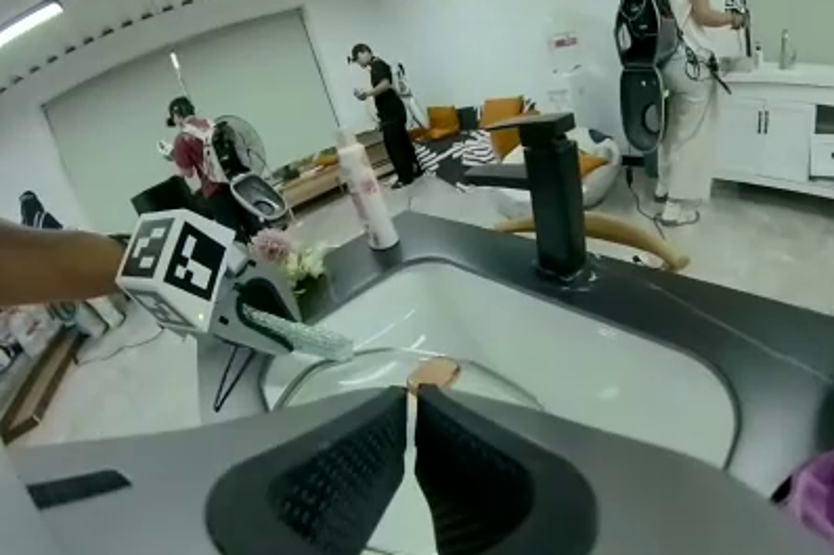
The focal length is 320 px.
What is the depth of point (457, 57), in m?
3.36
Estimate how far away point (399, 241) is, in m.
0.56
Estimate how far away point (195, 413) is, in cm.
131.8
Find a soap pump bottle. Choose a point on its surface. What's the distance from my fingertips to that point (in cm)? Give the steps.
Where the fingertips would meet: at (400, 382), depth ≈ 10.7 cm
Soap pump bottle: at (365, 195), depth ≈ 51.5 cm
Forward = object depth - fingertip depth = 51.5 - 10.7 = 40.8 cm
Right of the fingertips ≈ -8.3 cm
Down from the fingertips ≈ -11.5 cm
Straight-line distance = √(forward² + right² + down²) = √(40.8² + (-8.3)² + (-11.5)²) = 43.2 cm
